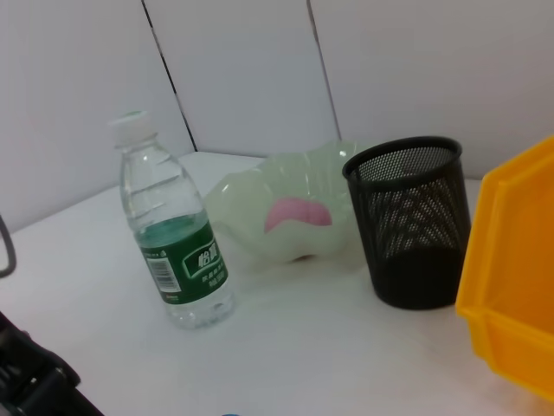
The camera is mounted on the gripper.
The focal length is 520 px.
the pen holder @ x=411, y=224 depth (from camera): 0.351 meters
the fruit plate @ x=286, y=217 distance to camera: 0.477 meters
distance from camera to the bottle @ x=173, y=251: 0.403 meters
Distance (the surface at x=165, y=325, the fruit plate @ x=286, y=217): 0.141 meters
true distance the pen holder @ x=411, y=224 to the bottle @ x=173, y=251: 0.179 meters
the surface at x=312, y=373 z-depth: 0.347 meters
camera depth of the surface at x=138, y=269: 0.572 meters
